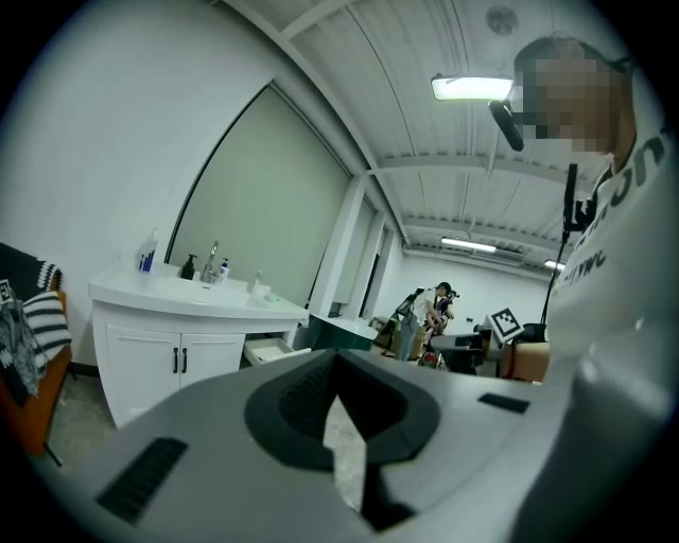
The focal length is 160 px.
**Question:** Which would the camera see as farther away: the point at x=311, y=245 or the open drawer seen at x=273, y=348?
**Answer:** the point at x=311, y=245

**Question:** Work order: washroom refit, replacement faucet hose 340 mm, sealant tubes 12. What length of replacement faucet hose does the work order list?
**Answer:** 340 mm

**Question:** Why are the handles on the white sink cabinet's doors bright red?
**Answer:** They aren't red; the handles on those white doors are black.

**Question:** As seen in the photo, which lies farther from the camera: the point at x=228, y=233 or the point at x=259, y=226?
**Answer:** the point at x=259, y=226

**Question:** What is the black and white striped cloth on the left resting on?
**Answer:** It is resting on an orange-brown chair.

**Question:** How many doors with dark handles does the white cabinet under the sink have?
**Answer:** It has two doors with dark handles.

